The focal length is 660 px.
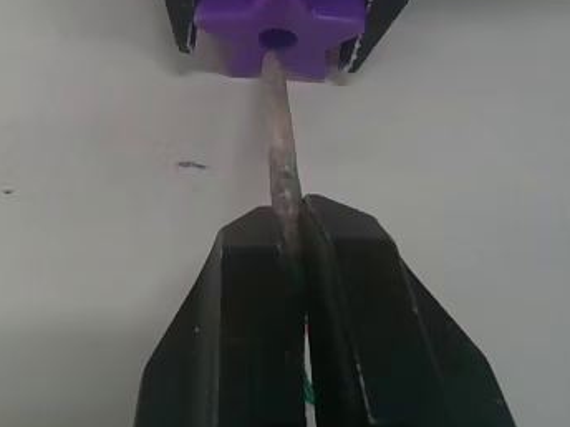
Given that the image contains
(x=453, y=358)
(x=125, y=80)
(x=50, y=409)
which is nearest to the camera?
(x=453, y=358)

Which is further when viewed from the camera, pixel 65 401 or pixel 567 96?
pixel 567 96

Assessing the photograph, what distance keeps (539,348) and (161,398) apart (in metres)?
0.083

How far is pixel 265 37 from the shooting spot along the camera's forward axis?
12.4 centimetres

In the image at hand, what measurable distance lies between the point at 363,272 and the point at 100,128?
74 millimetres

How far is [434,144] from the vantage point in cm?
13.5

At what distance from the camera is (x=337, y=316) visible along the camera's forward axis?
0.231ft

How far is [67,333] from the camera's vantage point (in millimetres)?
114

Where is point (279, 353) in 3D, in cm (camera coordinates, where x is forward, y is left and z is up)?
(6.7, 0.1, -1.4)

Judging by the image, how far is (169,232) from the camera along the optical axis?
12.2cm

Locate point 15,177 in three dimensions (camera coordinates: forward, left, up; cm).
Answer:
(12.3, 5.2, 0.7)

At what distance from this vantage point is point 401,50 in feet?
0.466

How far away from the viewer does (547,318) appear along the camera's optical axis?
0.412ft

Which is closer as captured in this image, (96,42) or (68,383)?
(68,383)

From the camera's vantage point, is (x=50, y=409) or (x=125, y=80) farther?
(x=125, y=80)

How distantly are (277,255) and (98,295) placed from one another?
50 mm

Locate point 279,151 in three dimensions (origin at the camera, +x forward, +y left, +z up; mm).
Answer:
(114, 1, 11)

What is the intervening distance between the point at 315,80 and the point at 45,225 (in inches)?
2.42

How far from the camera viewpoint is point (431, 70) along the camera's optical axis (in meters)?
0.141

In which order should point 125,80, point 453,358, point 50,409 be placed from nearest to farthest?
point 453,358
point 50,409
point 125,80

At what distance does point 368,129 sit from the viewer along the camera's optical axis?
0.134 meters
